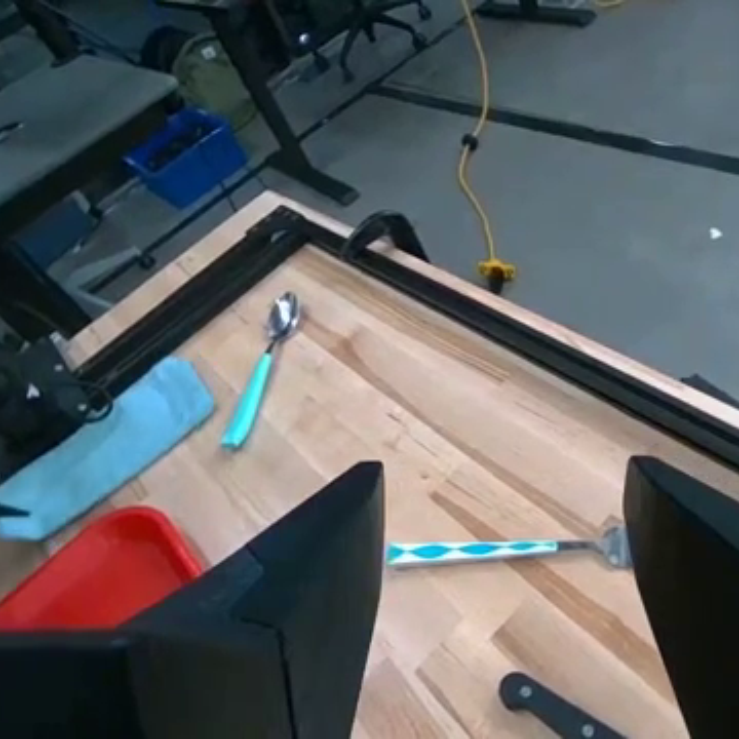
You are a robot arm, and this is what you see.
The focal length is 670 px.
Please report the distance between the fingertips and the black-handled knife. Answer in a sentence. I'd put it at 32.3 centimetres.
